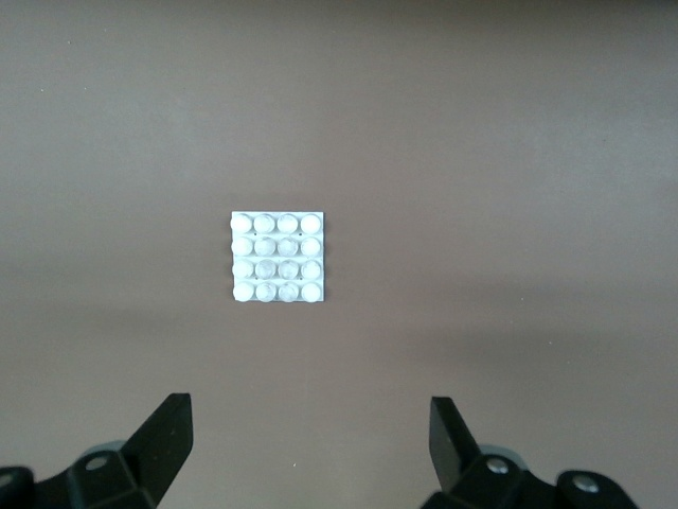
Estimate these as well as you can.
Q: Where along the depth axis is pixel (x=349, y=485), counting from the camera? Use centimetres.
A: 63.1 cm.
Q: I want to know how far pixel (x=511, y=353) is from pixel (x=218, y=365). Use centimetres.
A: 42.8 cm.
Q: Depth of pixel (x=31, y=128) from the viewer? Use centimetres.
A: 56.3 cm.
